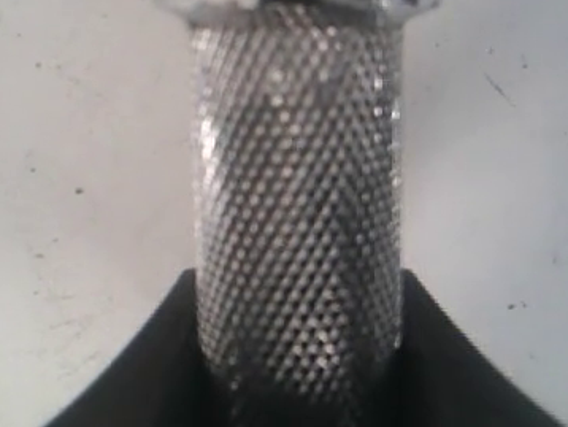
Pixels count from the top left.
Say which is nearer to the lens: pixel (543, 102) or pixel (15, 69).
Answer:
pixel (15, 69)
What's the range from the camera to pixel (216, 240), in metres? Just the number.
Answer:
0.087
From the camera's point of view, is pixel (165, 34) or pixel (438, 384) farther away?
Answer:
pixel (165, 34)
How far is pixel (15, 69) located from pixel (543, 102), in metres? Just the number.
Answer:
0.101
